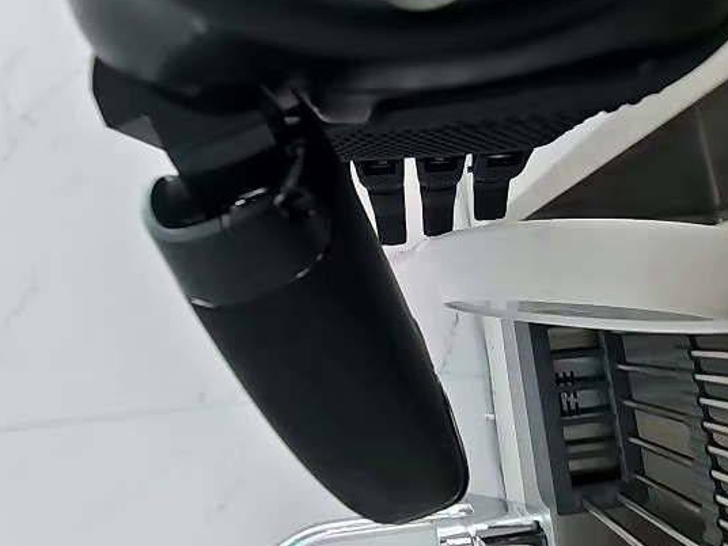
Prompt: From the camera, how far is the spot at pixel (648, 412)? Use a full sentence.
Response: In this image, the depth of the spot at pixel (648, 412) is roughly 32.3 cm.

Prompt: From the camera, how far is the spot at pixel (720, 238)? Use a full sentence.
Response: In this image, the depth of the spot at pixel (720, 238) is roughly 13.5 cm.

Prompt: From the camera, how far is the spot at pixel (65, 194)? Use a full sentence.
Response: In this image, the depth of the spot at pixel (65, 194) is roughly 52.9 cm.

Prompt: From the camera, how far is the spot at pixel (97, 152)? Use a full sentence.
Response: In this image, the depth of the spot at pixel (97, 152) is roughly 54.3 cm.

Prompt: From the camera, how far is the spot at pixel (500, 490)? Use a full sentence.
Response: In this image, the depth of the spot at pixel (500, 490) is roughly 48.5 cm.

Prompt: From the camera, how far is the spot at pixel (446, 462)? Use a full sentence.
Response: In this image, the depth of the spot at pixel (446, 462) is roughly 8.6 cm.

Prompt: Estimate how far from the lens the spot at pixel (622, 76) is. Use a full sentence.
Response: Seen from the camera, the spot at pixel (622, 76) lies at a depth of 4.8 cm.

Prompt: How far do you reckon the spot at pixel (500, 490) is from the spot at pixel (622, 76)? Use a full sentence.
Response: The estimated distance from the spot at pixel (622, 76) to the spot at pixel (500, 490) is 54.0 cm.

